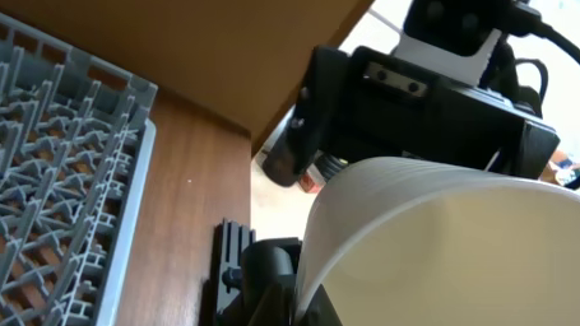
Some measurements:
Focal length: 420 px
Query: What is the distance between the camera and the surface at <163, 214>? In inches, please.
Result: Approximately 25.0 inches.
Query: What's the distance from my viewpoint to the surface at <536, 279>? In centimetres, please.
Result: Approximately 11.3 centimetres.
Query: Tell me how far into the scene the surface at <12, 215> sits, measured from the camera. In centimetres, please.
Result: Approximately 47.2 centimetres.
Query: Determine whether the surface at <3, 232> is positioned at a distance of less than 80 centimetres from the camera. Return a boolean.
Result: True
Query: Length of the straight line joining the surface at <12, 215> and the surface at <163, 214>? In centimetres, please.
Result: Approximately 20.5 centimetres.
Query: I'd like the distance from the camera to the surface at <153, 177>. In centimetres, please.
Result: Approximately 68.1 centimetres.
